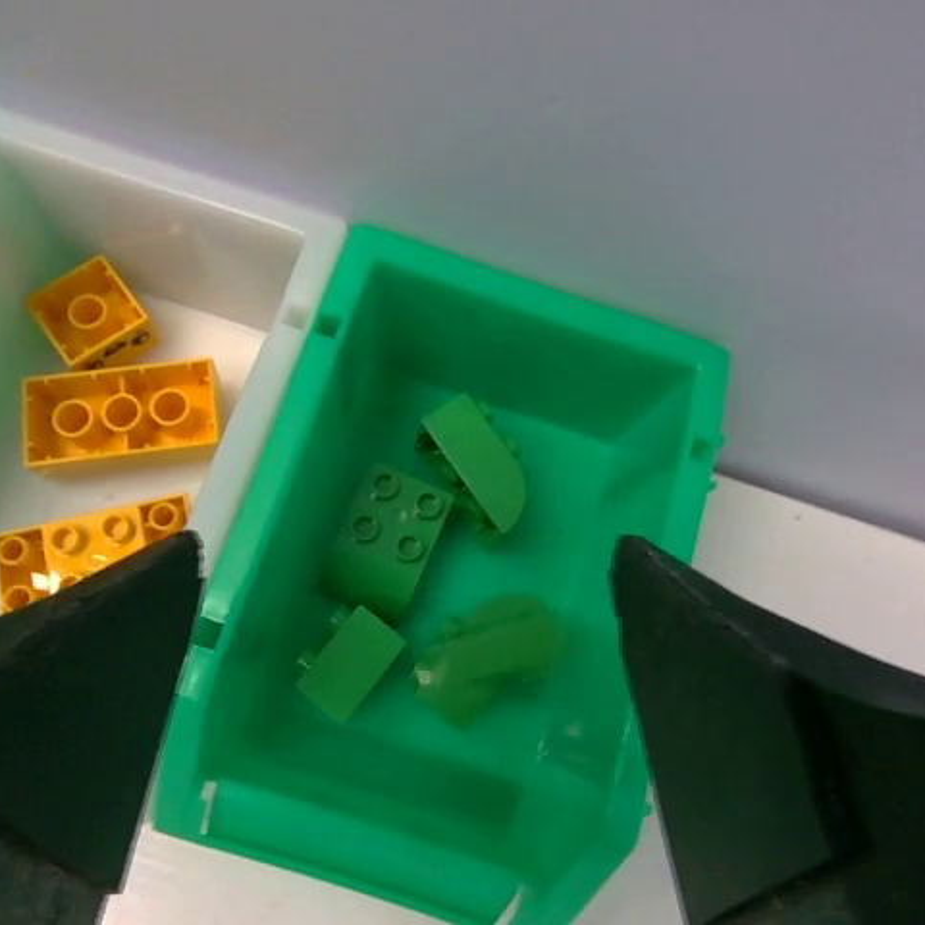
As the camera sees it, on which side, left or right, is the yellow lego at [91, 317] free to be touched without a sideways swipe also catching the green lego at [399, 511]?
left
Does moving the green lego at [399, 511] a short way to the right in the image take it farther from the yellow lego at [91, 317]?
yes
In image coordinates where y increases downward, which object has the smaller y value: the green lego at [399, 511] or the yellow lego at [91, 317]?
the yellow lego
